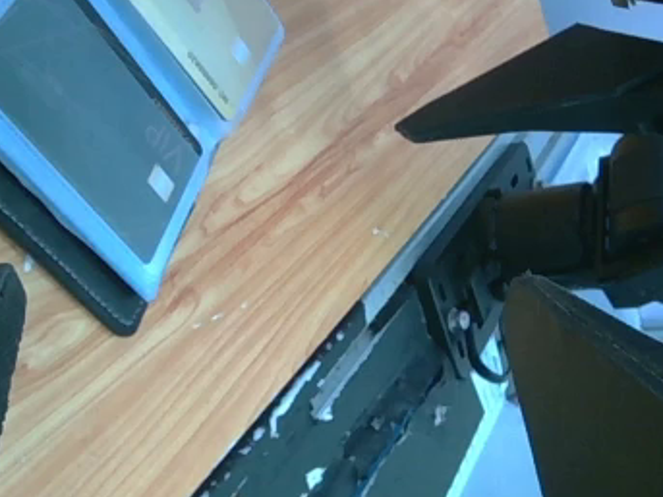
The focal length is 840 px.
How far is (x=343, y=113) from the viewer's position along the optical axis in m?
0.397

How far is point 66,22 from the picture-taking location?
0.243 meters

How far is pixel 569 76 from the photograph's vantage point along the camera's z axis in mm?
263

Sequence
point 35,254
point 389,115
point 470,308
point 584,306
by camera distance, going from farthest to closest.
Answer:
point 470,308
point 389,115
point 35,254
point 584,306

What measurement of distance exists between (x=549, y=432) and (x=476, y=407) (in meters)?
0.358

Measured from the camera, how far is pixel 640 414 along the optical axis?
101 mm

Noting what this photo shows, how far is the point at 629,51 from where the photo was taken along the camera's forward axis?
26.2cm

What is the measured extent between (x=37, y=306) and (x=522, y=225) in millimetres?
316

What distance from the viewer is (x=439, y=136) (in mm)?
277

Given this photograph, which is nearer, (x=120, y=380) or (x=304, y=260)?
(x=120, y=380)

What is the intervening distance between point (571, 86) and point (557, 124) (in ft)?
0.041

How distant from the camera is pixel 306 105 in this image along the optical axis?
1.216 ft

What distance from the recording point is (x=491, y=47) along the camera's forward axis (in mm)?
578

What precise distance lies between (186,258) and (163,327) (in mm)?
27

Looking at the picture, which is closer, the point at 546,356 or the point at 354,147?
the point at 546,356

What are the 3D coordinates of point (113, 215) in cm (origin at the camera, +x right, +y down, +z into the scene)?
(-6.7, -1.0, 25.2)

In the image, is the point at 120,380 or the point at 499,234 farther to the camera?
the point at 499,234

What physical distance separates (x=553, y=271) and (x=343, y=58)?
17.3cm

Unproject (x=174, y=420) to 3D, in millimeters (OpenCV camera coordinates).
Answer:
(-53, 57, 281)

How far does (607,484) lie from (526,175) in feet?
1.607

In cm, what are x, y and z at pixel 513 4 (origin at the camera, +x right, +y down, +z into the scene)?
(13.6, -18.3, 62.6)

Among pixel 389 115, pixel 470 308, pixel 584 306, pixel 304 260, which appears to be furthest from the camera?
pixel 470 308

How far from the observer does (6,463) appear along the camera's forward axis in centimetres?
22.5
